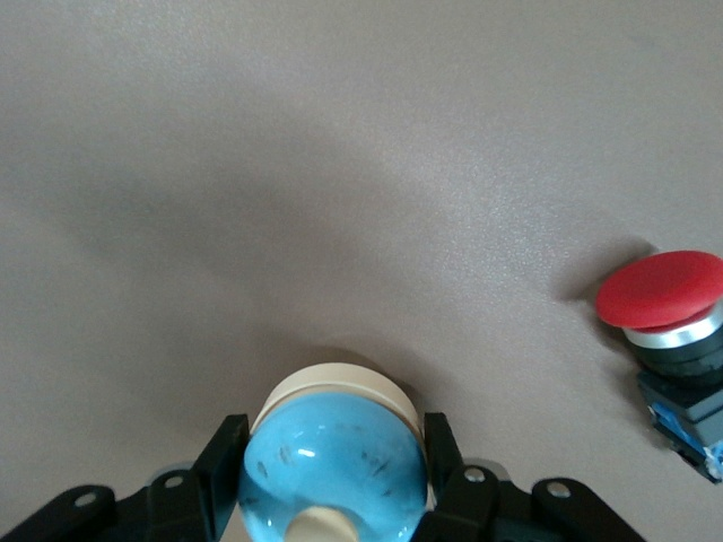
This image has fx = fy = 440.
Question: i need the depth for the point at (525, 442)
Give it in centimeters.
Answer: 16.8 cm.

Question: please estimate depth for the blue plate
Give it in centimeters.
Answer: I can't see the blue plate here.

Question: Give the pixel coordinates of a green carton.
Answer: No green carton in view, so I can't say.

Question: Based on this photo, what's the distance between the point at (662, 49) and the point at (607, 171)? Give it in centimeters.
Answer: 4.4 cm.

